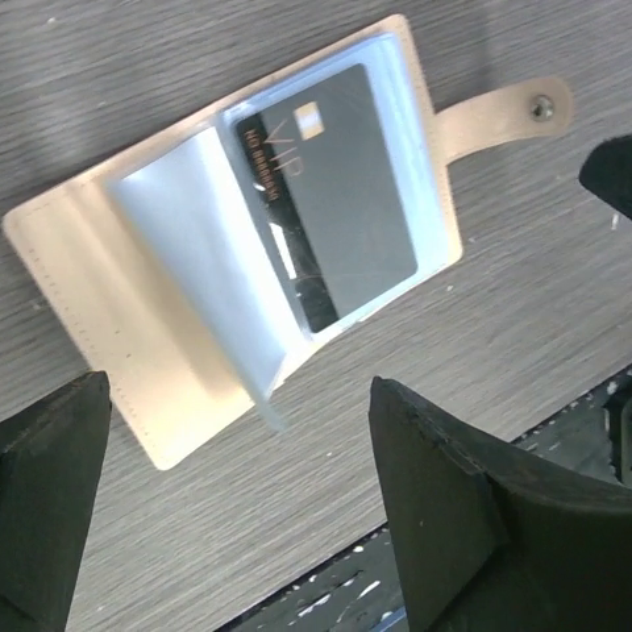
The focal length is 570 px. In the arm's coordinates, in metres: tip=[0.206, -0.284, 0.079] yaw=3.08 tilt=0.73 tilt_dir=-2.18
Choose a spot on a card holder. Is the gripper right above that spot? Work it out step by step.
Card holder: at (237, 237)
Where the gripper would land: (165, 327)
Error right in the picture ≈ 0.026 m
Error up in the picture ≈ 0.031 m
Picture right, in the arm's axes = (cos(yaw), sin(yaw)) = (cos(3.08), sin(3.08)) = (-0.998, 0.062)
Picture up, in the arm's axes = (-sin(yaw), cos(yaw)) = (-0.062, -0.998)
Move = error right × picture right + error up × picture up = 0.026 × (-0.998, 0.062) + 0.031 × (-0.062, -0.998) = (-0.028, -0.029) m
Target = tip + move = (0.206, -0.284) + (-0.028, -0.029) = (0.178, -0.313) m
Length of the move = √((-0.028)² + (-0.029)²) = 0.040 m
Lined up (within 0.02 m)? 0.040 ≥ 0.02, so no
